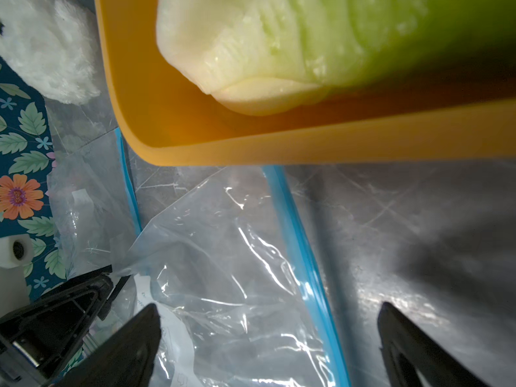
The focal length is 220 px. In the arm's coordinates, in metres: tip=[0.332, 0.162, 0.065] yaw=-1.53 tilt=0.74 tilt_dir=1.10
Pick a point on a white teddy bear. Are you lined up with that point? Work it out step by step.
White teddy bear: at (43, 34)
Where the gripper would land if it went straight down: (318, 268)
Offset right in the picture ≈ -0.246 m
Offset up in the picture ≈ 0.169 m
Picture right, in the arm's axes = (cos(yaw), sin(yaw)) = (cos(-1.53), sin(-1.53)) = (0.041, -0.999)
Picture up, in the arm's axes = (-sin(yaw), cos(yaw)) = (0.999, 0.041)
Move = offset right × picture right + offset up × picture up = -0.246 × (0.041, -0.999) + 0.169 × (0.999, 0.041) = (0.159, 0.253) m
New position = tip + move = (0.332, 0.162) + (0.159, 0.253) = (0.491, 0.415) m
Length of the move = √(0.159² + 0.253²) = 0.299 m
Lined up (within 0.02 m)? 0.299 ≥ 0.02, so no
